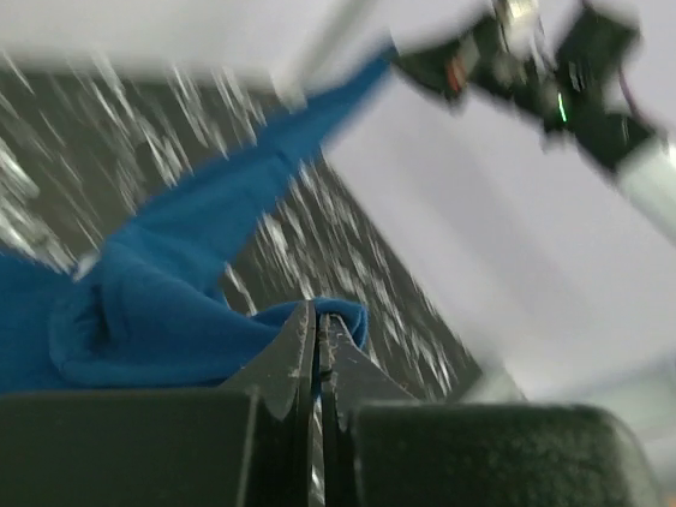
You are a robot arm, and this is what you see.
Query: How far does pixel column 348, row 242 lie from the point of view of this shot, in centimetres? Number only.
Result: 81.2
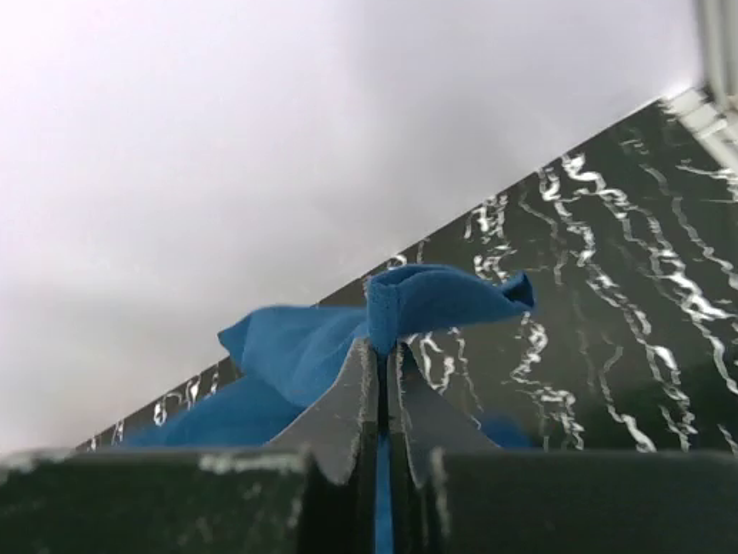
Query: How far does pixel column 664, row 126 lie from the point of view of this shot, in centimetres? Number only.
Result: 61.7
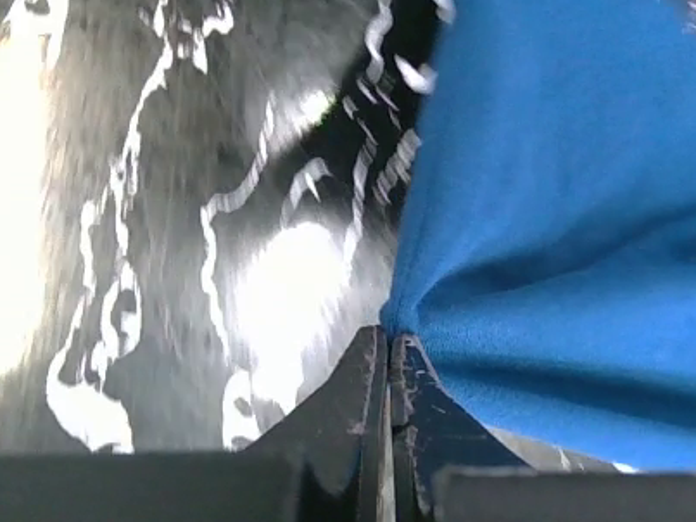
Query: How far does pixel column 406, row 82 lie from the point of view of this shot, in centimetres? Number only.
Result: 21.0
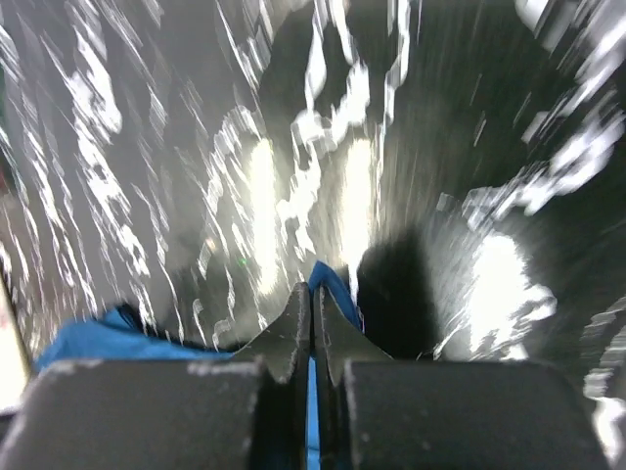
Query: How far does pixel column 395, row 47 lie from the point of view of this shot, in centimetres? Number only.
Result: 18.4
